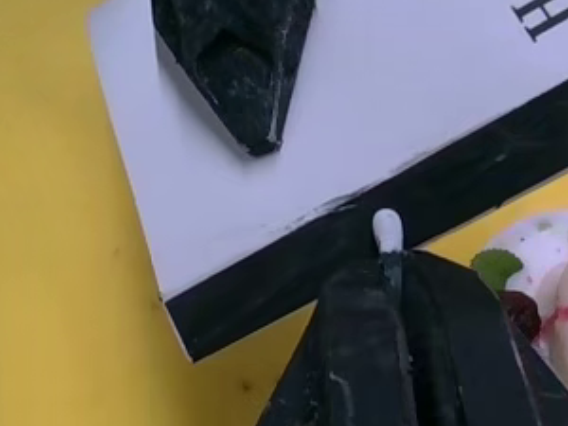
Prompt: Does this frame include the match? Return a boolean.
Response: true

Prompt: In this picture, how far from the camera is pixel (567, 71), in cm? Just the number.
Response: 10.4

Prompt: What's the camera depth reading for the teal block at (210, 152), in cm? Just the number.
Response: can't see any teal block

